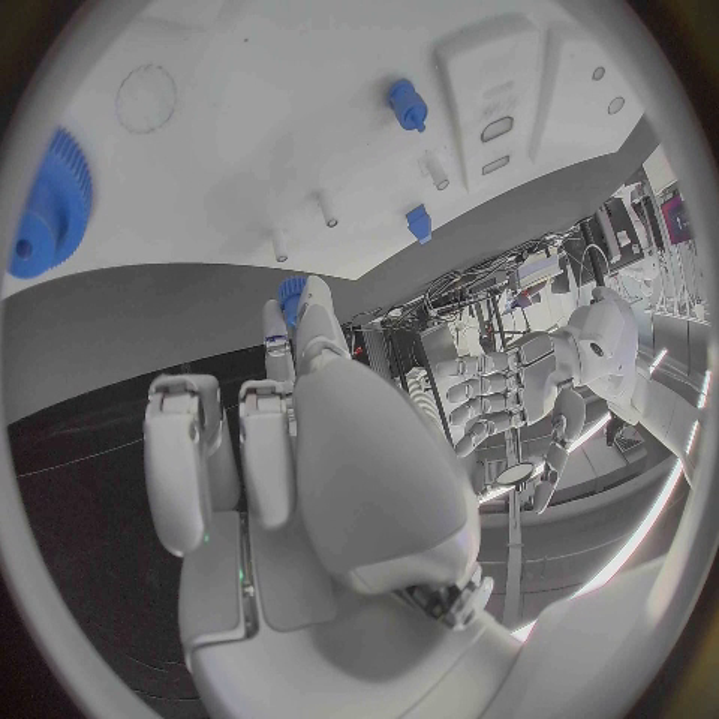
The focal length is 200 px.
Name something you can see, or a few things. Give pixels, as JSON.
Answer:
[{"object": "blue gear", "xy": [54, 202]}]

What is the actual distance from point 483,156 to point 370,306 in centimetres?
41.4

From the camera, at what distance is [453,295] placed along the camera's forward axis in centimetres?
58.7

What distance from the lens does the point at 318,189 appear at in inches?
4.07

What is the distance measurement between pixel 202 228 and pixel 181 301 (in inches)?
3.38

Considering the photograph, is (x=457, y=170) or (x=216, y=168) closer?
(x=216, y=168)

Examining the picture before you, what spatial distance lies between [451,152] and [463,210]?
0.316 ft

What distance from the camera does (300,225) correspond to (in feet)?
0.420

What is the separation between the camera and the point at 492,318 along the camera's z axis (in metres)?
1.054

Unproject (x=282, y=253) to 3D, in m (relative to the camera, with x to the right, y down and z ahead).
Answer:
(-0.047, -0.056, 0.120)

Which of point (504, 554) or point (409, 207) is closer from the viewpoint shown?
point (409, 207)

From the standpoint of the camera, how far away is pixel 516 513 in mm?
1908

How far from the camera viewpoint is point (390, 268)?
295 millimetres

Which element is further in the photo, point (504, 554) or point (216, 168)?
point (504, 554)

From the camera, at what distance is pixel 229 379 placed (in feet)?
2.035

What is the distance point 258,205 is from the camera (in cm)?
9.5

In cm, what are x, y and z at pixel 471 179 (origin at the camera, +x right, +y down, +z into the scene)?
(9.2, -11.4, 11.8)

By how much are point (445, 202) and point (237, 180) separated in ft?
0.562
